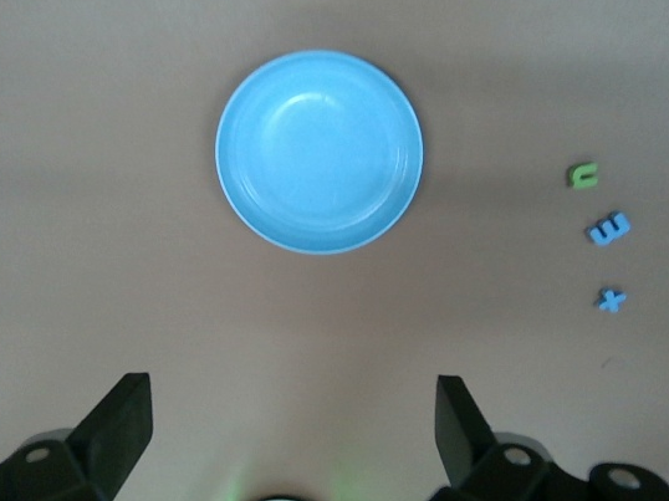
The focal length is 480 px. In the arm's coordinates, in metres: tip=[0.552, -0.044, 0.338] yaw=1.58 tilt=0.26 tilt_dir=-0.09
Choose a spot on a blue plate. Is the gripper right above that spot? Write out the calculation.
Blue plate: at (320, 154)
Spot straight below the gripper: (321, 166)
Error right in the image ~ -0.001 m
Error up in the image ~ 0.013 m
Image right, in the arm's axes = (cos(yaw), sin(yaw)) = (cos(1.58), sin(1.58)) = (-0.009, 1.000)
Image up, in the arm's axes = (-sin(yaw), cos(yaw)) = (-1.000, -0.009)
Move = error right * image right + error up * image up = -0.001 * (-0.009, 1.000) + 0.013 * (-1.000, -0.009) = (-0.013, -0.001) m
New position = tip + move = (0.552, -0.044) + (-0.013, -0.001) = (0.539, -0.045) m
Length of the move = sqrt((-0.013)**2 + (-0.001)**2) = 0.013 m
Lined up (within 0.02 m)? 0.013 < 0.02, so yes
